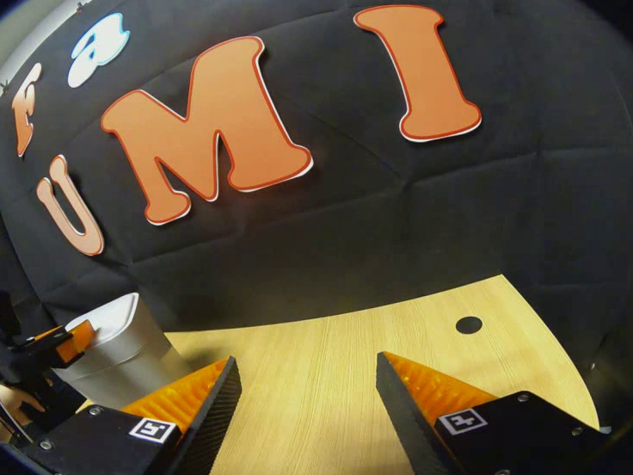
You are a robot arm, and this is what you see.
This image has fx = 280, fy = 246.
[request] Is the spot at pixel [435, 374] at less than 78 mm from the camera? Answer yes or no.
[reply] No.
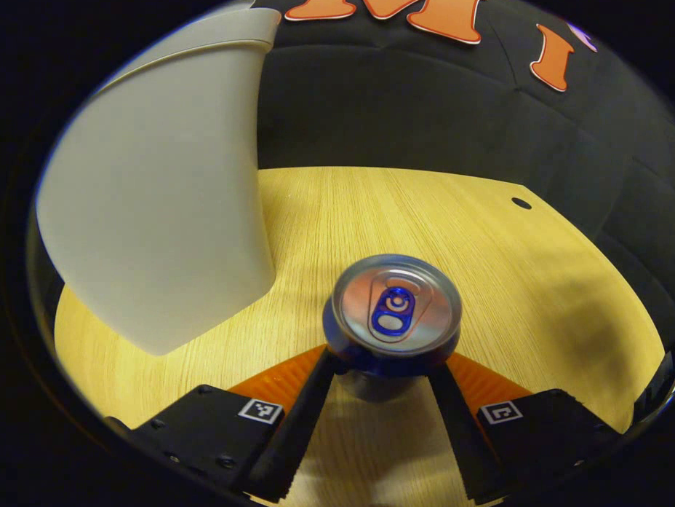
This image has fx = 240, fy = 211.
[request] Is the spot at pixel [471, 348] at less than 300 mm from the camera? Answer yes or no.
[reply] Yes.
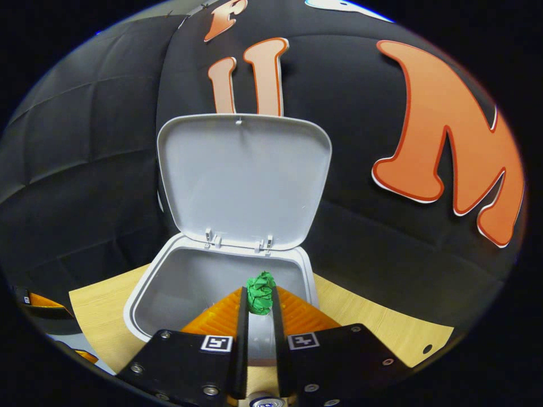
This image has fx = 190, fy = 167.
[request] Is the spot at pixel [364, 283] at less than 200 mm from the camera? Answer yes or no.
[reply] No.
